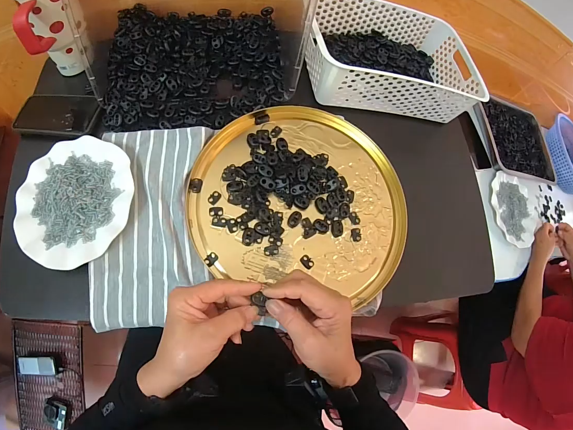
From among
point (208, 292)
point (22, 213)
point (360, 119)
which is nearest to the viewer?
point (208, 292)

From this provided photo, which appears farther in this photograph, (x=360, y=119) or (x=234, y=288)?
(x=360, y=119)

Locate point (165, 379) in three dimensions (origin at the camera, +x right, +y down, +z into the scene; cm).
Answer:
(-11.1, 15.2, 25.3)

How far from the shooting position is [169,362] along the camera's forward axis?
0.254 metres

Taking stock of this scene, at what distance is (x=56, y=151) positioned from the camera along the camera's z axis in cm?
36.8

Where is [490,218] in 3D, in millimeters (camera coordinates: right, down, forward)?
(473, -7, 628)

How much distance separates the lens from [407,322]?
3.612ft

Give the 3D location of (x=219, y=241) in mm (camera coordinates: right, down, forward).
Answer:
(-83, 33, 390)

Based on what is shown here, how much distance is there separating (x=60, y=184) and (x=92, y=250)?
0.109 metres

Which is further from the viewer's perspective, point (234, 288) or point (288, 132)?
point (288, 132)

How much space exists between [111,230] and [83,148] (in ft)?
0.454

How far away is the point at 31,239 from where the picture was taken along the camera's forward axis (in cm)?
32.7

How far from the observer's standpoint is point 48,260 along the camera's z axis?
12.81 inches

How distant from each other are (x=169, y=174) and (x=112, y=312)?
0.195m

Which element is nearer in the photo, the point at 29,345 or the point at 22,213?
the point at 22,213

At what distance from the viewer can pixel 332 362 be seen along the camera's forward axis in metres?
0.285

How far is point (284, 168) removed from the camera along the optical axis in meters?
0.418

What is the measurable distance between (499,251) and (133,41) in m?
0.821

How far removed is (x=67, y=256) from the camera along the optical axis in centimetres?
33.4

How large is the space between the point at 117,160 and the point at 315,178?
266mm

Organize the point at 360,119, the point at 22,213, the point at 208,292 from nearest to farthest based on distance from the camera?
the point at 208,292 → the point at 22,213 → the point at 360,119

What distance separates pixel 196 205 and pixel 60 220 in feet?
0.625

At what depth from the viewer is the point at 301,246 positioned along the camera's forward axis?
1.338 feet
